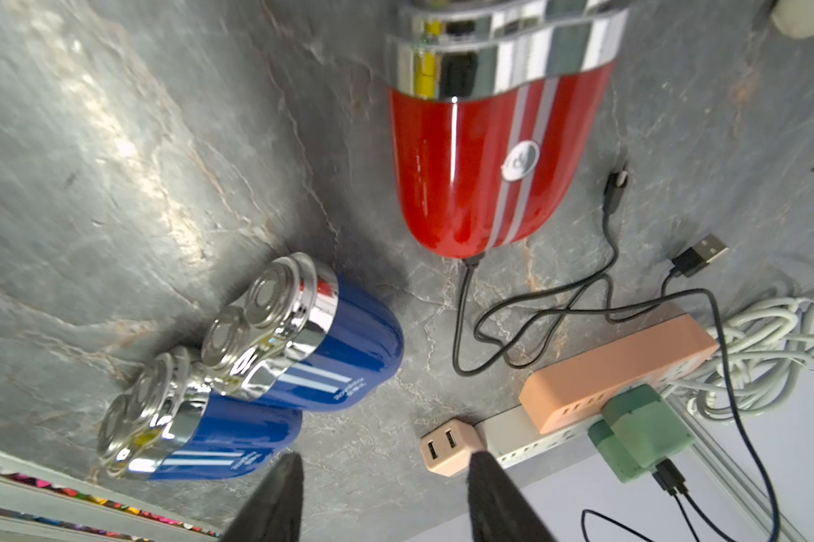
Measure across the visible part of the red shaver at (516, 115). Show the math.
Actual span: about 5.2 cm
Edge pixels: (390, 115), (595, 115)
Span in the image = 595 - 390 = 205 px
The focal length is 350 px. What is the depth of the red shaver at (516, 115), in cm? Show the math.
Distance = focal length * actual span / span in the image = 350 * 5.2 / 205 = 8.9 cm
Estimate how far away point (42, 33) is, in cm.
7.1
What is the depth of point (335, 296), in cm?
11.1
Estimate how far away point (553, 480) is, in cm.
69.1
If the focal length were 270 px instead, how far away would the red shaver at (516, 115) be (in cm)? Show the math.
Distance = focal length * actual span / span in the image = 270 * 5.2 / 205 = 6.8 cm
